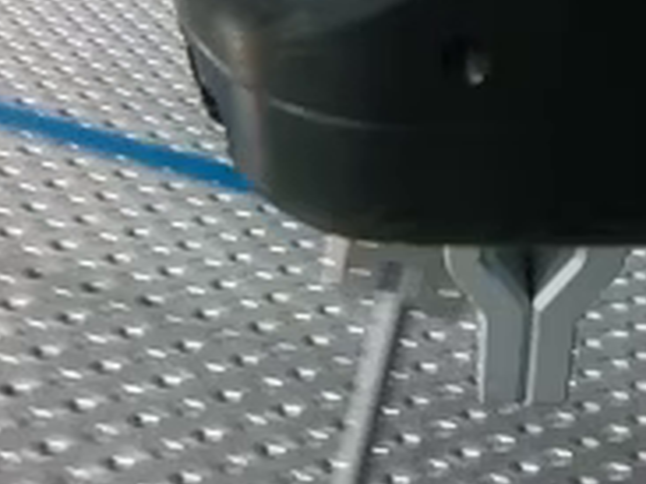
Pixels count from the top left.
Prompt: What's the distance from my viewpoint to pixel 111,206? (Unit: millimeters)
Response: Close to 439 millimeters.

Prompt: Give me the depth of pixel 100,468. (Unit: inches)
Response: About 12.4 inches from the camera.

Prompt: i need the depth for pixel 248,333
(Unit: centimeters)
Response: That's 38.1 centimeters.

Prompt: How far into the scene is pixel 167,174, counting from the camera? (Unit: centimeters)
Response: Depth: 46.8 centimeters.

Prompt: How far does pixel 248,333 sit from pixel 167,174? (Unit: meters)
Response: My estimate is 0.113 meters.

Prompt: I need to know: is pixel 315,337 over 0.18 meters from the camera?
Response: Yes

